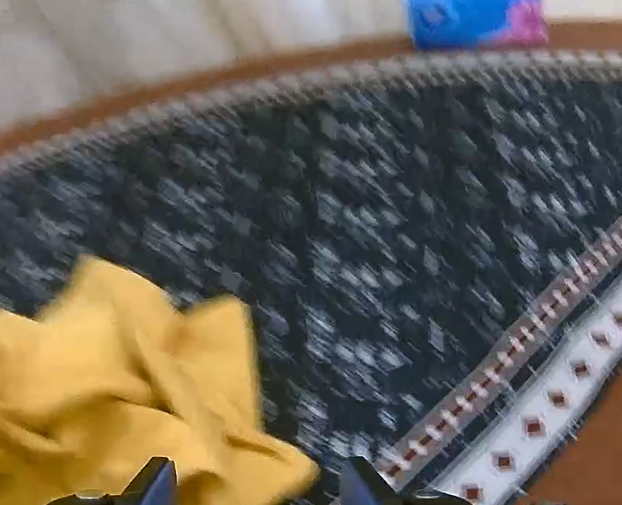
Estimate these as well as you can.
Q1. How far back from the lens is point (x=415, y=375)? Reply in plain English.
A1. Approximately 25.9 centimetres.

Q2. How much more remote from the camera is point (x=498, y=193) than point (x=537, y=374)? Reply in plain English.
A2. 9.5 centimetres.

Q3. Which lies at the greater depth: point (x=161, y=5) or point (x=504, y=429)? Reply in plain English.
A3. It's point (x=161, y=5).

